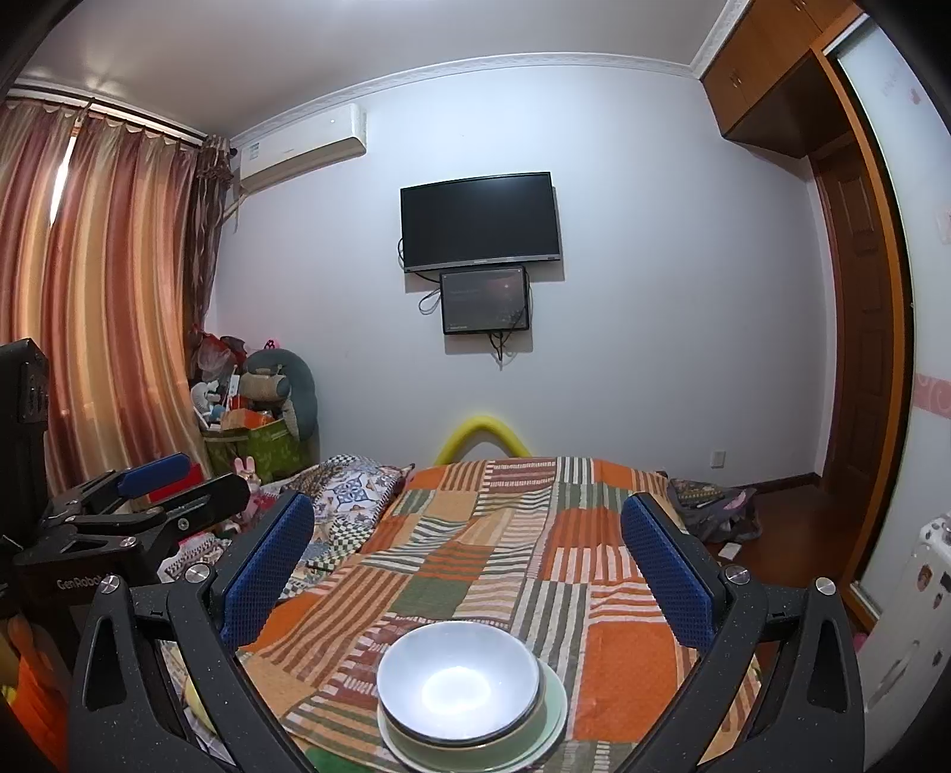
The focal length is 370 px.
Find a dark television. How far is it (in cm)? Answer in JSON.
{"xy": [480, 222], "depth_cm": 156.5}
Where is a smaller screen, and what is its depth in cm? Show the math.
Location: (485, 301)
Opposite edges: (441, 303), (527, 297)
Apparent size = sqrt((527 - 441)^2 + (303 - 297)^2) = 86 px
True size ≈ 39.3 cm
Depth = focal length * true size / apparent size = 370 * 39.3 / 86 = 169.1 cm
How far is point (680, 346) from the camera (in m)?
1.57
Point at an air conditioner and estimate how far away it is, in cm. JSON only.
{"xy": [304, 147], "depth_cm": 157.5}
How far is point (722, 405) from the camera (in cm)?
157.5
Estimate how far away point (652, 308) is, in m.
1.56
